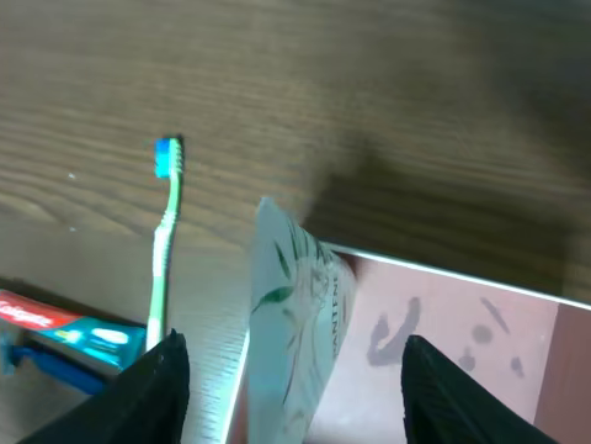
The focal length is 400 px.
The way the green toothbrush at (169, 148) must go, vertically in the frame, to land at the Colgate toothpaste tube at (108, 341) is down.
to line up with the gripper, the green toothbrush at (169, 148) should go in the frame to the right.
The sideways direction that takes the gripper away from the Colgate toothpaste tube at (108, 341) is right.
